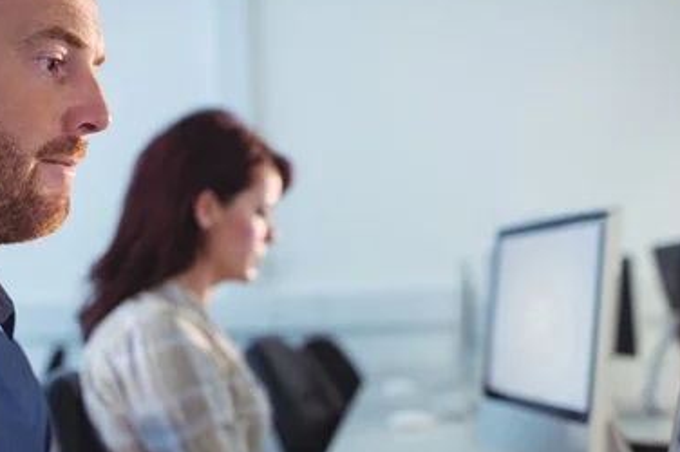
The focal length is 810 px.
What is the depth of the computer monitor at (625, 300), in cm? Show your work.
Opposite edges: (625, 256), (625, 355)
True span ≈ 28.4 cm
Span in pixels = 355 − 256 = 99 px
Distance from the camera = focal length × true span / span in pixels = 810 × 28.4 / 99 = 232.4 cm
